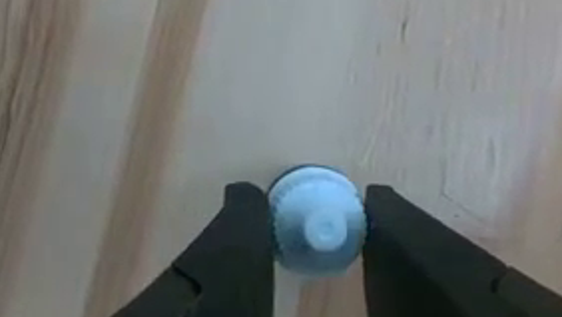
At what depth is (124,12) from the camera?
0.137 meters

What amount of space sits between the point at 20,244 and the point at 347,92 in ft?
0.249

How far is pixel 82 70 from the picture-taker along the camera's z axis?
0.448 feet

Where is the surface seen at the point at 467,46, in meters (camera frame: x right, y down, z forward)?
(0.040, -0.024, 0.139)

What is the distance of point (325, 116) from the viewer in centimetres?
13.8

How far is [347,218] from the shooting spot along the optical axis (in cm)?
10.0

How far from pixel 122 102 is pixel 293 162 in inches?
1.52

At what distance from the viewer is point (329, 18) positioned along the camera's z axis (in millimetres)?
138

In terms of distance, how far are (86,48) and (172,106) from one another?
0.023 m

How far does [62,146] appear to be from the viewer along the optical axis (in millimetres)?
136

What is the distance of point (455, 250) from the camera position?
81mm

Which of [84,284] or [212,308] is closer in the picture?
[212,308]

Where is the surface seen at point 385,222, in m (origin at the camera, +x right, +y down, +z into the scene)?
(0.014, 0.009, 0.091)

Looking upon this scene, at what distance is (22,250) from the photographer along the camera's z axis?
0.444 feet

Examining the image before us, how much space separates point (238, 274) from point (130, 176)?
6.8 centimetres

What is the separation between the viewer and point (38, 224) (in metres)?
0.136

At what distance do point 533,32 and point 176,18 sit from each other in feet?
0.252

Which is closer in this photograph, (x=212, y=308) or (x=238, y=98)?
(x=212, y=308)

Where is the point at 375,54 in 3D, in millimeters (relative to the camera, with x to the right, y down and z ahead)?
(20, -22, 138)

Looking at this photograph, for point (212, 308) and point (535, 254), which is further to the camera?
point (535, 254)
